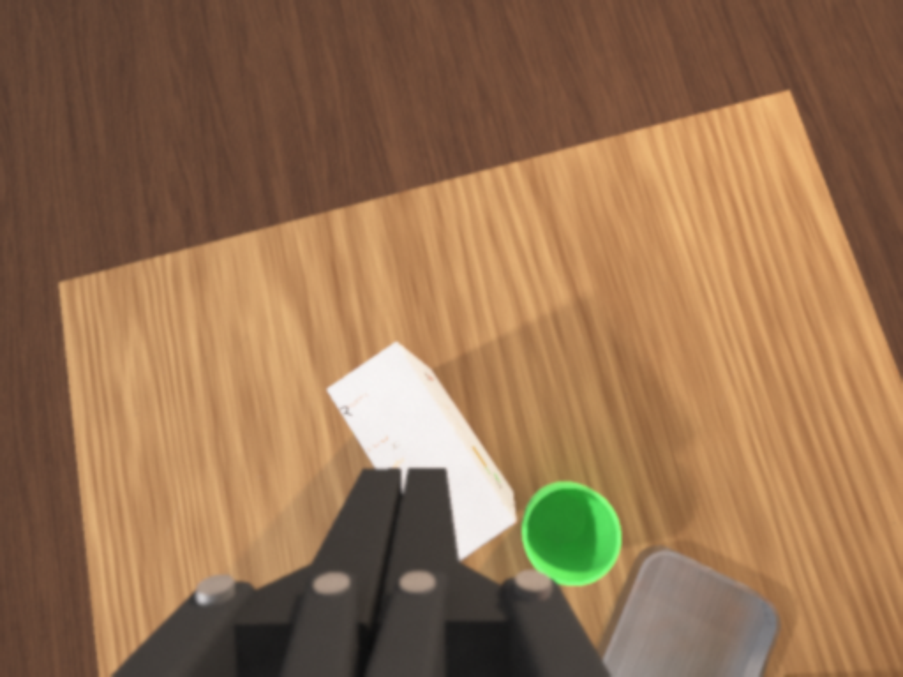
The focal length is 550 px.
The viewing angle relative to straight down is 11 degrees.
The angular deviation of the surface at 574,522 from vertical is 89 degrees.
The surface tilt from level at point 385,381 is 0 degrees.
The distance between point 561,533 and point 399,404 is 17 centimeters.
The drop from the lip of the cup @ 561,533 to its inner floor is 6 centimeters.
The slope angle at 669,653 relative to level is 0 degrees.
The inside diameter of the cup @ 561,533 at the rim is 5 centimeters.
